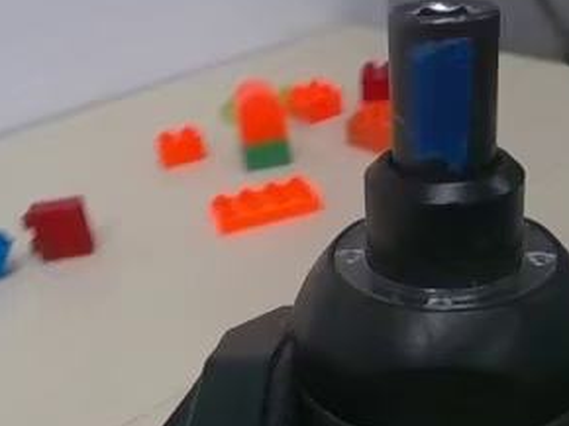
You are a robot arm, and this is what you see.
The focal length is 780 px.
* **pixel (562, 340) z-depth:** 7 cm
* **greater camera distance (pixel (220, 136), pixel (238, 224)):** Pixel (220, 136)
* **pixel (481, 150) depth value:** 7 cm
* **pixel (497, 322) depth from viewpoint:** 7 cm
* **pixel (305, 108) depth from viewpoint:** 60 cm
